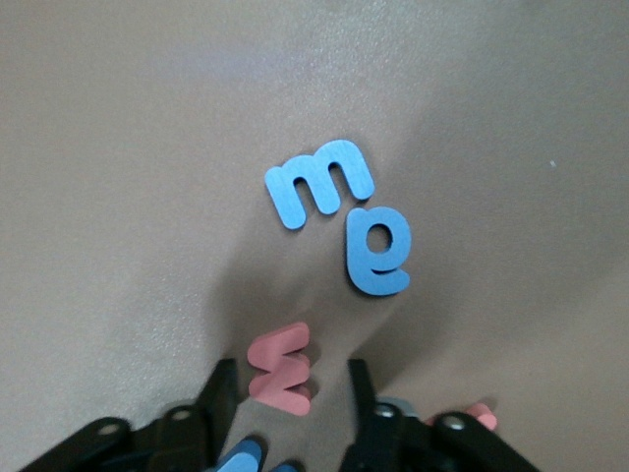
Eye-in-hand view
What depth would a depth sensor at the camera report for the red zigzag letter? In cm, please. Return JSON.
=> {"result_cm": 15.1}
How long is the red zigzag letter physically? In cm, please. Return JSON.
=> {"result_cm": 3.4}
